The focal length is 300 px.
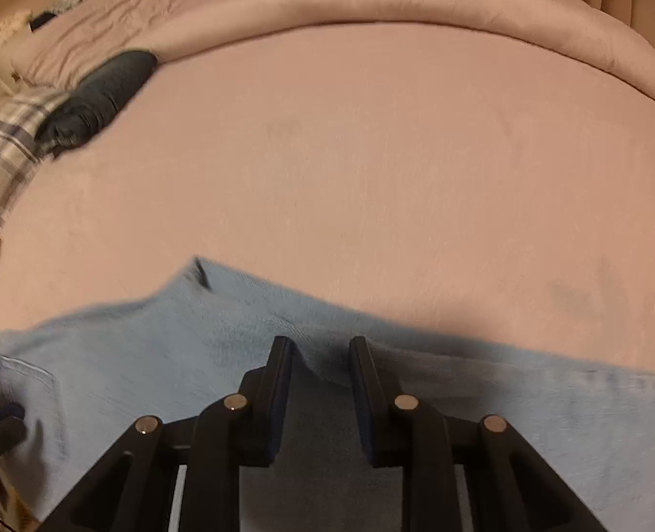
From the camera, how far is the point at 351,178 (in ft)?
0.60

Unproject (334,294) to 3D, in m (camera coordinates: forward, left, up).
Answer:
(0.150, -0.003, -0.014)

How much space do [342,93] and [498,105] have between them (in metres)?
0.14

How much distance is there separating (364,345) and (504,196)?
0.13m

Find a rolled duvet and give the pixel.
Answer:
[417, 0]

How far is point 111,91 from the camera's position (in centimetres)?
33.2

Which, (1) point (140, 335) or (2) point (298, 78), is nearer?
(1) point (140, 335)

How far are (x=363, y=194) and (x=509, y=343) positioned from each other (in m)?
0.12

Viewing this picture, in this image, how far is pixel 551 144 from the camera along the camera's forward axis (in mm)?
173

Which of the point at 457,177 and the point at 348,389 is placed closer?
the point at 348,389

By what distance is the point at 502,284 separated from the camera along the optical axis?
5.31 inches

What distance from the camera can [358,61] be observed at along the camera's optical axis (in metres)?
0.27

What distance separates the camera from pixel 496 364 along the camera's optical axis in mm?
113

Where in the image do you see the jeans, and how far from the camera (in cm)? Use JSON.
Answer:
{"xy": [175, 367], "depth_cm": 13.1}

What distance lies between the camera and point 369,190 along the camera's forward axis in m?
0.18

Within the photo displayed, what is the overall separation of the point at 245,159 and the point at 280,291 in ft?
0.40

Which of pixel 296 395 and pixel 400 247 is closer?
pixel 296 395

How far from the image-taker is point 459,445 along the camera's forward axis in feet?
0.21

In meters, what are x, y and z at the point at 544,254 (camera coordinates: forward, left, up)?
(0.137, -0.125, 0.007)
